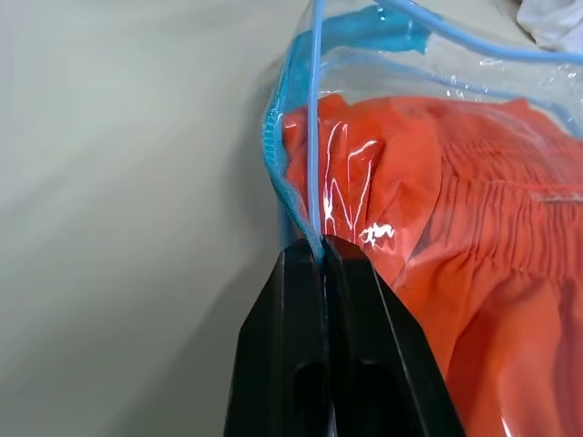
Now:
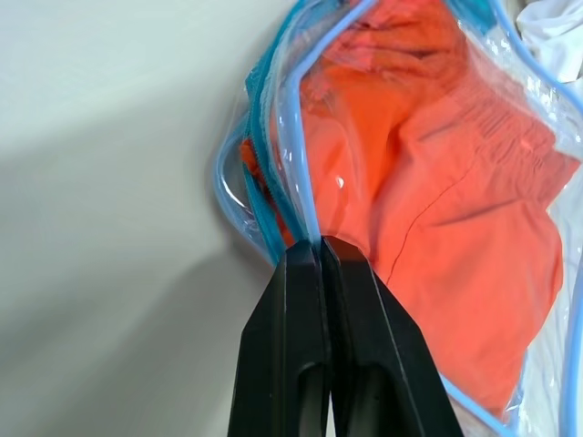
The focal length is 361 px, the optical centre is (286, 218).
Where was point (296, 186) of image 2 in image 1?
moved
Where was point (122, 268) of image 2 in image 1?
out of view
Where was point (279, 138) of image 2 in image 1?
moved
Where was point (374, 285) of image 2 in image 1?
on the gripper
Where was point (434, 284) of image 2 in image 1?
out of view
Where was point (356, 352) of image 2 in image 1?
on the gripper
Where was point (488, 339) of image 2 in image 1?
out of view
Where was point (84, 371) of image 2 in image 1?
out of view
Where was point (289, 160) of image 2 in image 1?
moved
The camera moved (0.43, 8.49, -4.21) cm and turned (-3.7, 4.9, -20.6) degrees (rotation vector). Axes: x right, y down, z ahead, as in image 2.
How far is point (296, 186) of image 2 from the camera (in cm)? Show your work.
Same point in image 1: it moved, so can't triangulate
Depth ≈ 9.4 cm
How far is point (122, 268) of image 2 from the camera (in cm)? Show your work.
Same point in image 1: out of view, so can't triangulate
Depth ≈ 10.7 cm
